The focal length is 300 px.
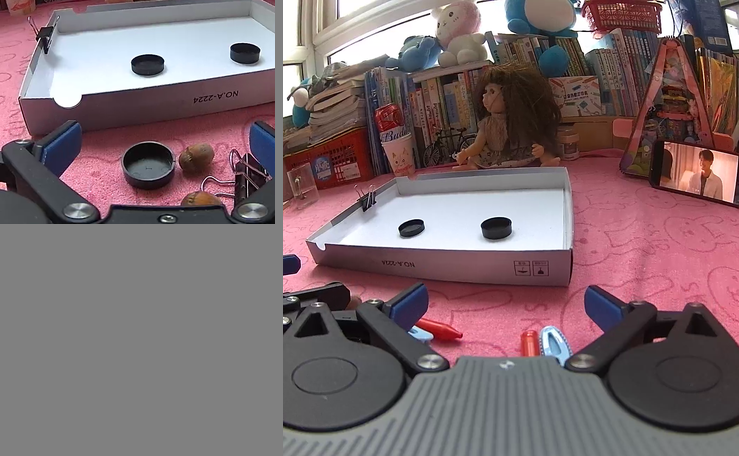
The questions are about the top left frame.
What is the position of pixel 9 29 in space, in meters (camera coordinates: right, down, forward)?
(-0.218, -0.128, 0.451)

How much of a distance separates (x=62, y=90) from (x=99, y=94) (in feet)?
0.26

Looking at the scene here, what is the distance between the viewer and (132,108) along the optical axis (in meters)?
0.22

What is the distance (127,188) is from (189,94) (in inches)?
3.31

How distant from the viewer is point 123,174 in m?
0.19

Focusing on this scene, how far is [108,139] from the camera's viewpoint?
22.1 centimetres

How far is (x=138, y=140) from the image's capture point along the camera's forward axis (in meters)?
0.22

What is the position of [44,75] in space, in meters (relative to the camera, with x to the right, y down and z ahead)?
(-0.092, -0.033, 0.280)

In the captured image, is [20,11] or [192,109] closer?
[192,109]

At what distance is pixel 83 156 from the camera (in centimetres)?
20.8

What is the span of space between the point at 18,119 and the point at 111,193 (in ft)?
0.39

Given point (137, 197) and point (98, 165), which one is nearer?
point (137, 197)

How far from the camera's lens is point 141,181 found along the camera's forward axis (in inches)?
6.92

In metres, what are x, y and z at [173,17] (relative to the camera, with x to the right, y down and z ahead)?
(0.052, -0.135, 0.412)

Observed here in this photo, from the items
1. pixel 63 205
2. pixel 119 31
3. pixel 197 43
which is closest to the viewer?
pixel 63 205

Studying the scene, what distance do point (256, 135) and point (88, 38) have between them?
0.30 m

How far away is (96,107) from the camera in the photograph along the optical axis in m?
0.21

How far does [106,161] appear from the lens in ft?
0.67

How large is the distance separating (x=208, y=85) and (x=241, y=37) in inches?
7.11

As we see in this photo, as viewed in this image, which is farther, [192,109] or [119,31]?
[119,31]

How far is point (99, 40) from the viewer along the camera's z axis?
0.37 meters

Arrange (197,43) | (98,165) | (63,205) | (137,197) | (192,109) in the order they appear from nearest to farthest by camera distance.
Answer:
(63,205) → (137,197) → (98,165) → (192,109) → (197,43)

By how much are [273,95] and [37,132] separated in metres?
0.20
